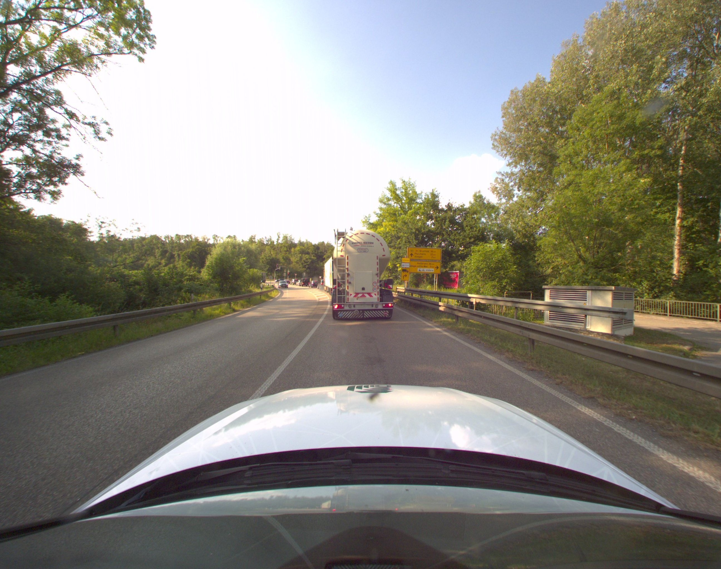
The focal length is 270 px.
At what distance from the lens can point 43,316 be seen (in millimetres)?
9161

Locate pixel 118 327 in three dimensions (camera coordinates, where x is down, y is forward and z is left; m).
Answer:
(1.23, 7.51, 6.87)

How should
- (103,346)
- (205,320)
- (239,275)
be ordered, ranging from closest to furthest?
(103,346), (205,320), (239,275)

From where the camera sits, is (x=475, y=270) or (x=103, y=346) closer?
(x=103, y=346)

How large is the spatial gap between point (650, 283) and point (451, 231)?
16.4 metres

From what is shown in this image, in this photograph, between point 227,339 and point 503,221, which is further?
point 503,221

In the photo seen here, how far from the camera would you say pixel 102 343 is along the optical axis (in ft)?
22.7

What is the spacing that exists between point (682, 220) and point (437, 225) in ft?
70.4

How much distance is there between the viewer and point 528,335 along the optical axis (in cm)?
540

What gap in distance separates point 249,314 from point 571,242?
15.7 metres

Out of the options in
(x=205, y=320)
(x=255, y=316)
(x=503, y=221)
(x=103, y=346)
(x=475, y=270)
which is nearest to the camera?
(x=103, y=346)

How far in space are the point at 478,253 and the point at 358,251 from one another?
11.3 m

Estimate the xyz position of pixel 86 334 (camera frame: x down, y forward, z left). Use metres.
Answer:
(1.33, 6.98, 7.21)

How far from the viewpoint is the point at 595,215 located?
440 inches

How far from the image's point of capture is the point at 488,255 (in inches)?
744

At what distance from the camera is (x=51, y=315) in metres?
9.31

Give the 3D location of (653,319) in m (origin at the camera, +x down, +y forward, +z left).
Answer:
(2.26, 16.81, -17.93)

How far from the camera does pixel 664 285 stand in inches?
832

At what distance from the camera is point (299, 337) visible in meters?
7.33

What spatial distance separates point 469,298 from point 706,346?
7827 mm

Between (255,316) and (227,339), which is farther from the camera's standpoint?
(255,316)

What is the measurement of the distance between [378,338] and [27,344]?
7.67 meters

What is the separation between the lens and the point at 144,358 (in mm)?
5548
